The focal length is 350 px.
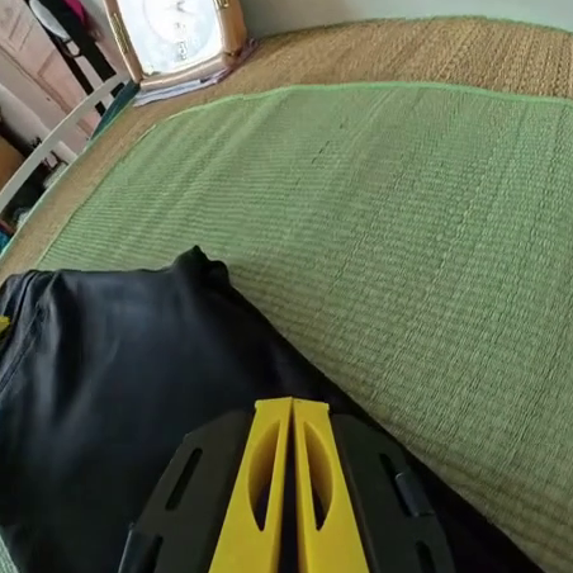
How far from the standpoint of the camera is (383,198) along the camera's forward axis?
284mm

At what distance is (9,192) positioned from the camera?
711 mm

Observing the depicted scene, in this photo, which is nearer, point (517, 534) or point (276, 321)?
point (517, 534)

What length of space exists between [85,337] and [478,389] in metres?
0.332

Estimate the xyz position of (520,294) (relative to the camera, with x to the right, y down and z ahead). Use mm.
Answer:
(139, -5, 191)

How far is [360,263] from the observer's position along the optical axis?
255mm

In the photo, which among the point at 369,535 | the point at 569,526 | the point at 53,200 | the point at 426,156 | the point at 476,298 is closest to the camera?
the point at 369,535

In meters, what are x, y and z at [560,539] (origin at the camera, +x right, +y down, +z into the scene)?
(0.136, 0.105, 0.107)

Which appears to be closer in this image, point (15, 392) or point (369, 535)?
point (369, 535)

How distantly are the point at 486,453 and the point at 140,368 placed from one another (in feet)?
0.801

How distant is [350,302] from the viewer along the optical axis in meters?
0.238

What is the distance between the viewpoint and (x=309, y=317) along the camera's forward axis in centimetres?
24.4

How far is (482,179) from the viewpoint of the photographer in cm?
25.4

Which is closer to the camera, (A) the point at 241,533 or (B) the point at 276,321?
(A) the point at 241,533

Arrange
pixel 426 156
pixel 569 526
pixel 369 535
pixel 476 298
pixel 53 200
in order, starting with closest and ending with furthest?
pixel 369 535 < pixel 569 526 < pixel 476 298 < pixel 426 156 < pixel 53 200

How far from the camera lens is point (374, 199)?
0.939 feet

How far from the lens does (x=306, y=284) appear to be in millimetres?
263

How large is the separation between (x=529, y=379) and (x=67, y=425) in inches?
13.41

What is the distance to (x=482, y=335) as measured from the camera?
187mm

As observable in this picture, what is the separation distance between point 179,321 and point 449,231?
8.12 inches

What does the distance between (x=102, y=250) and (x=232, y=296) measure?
0.269m

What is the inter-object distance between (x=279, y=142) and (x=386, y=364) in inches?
11.58

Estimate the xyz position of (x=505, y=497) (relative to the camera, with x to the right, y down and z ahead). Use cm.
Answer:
(11.0, 9.3, 13.1)
